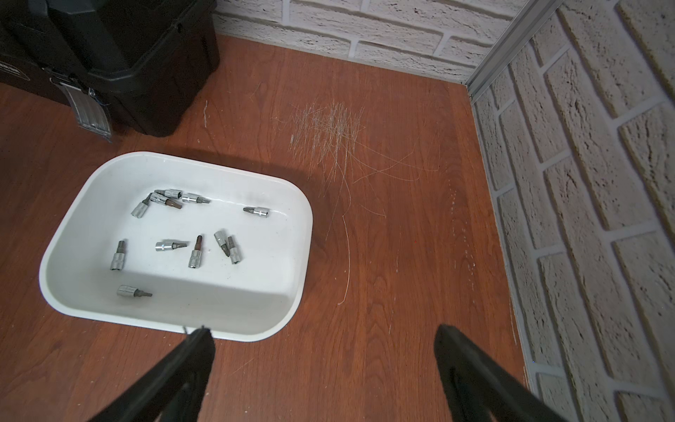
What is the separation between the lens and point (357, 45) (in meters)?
0.483

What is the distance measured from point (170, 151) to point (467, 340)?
400 millimetres

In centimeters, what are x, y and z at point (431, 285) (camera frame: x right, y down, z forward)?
(15.0, 10.3, 33.4)

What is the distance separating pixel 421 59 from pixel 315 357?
1.802 ft

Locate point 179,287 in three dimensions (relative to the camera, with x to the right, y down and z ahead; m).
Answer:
(-0.175, 0.089, 0.282)

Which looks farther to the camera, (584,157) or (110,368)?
(584,157)

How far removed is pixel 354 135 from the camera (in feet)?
1.340

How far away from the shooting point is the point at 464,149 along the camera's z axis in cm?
43.5

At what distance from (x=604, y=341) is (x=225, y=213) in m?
0.487

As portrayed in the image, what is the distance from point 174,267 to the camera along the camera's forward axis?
28.9 cm

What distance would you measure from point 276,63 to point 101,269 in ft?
1.302

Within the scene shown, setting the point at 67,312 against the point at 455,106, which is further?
the point at 455,106

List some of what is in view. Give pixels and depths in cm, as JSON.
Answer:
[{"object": "shallow white plastic storage box", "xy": [219, 310], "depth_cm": 27.6}]

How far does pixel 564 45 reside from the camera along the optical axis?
0.357 meters

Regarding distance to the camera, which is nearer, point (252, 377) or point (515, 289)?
point (252, 377)

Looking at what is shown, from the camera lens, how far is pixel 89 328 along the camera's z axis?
0.257 m

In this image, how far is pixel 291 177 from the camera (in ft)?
1.182

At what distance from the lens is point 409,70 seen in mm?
515
